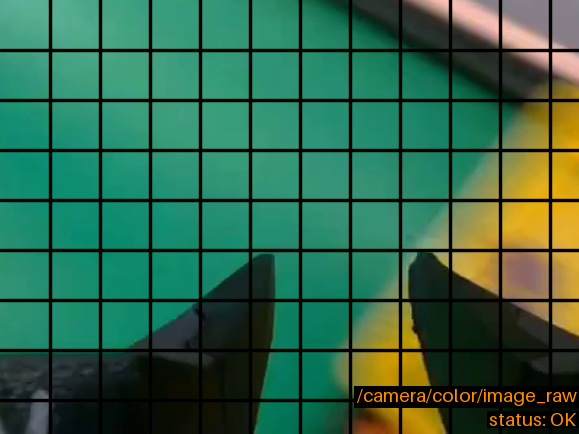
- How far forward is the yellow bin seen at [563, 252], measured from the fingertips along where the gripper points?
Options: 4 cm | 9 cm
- 9 cm
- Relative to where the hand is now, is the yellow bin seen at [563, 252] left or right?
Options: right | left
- right
